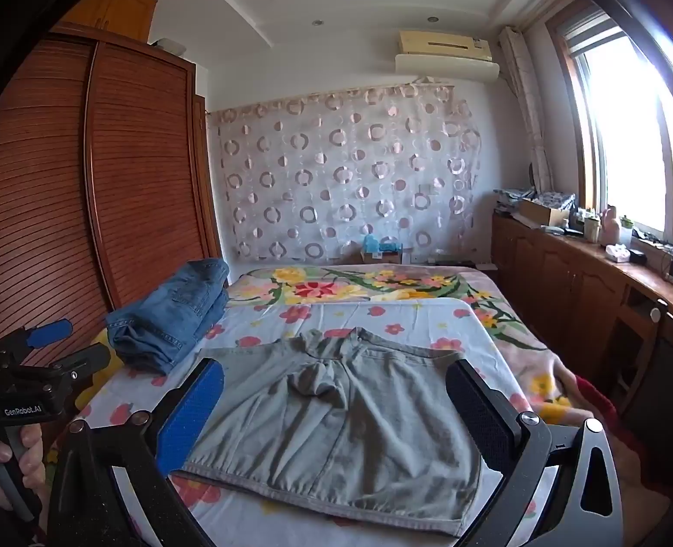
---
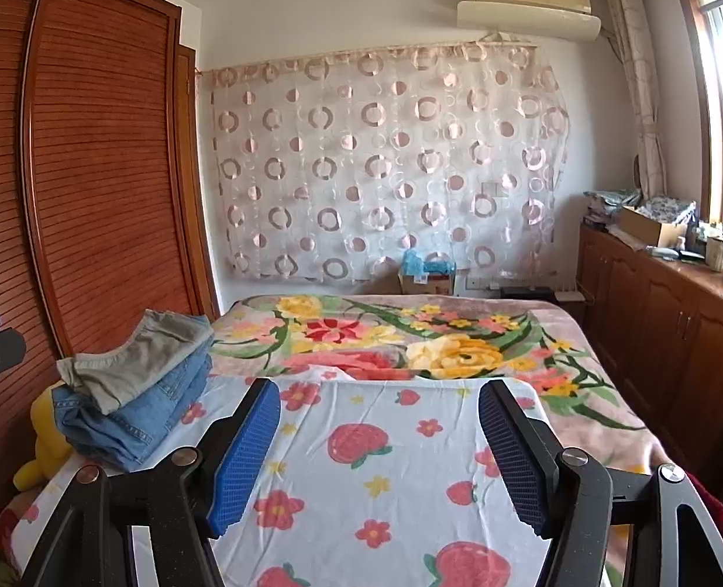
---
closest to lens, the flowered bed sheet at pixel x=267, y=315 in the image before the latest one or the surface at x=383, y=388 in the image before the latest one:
surface at x=383, y=388 in the image before the latest one
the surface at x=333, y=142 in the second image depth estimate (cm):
203
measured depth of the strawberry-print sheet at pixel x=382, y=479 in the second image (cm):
32
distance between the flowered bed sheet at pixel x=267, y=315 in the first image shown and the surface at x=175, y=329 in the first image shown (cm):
16
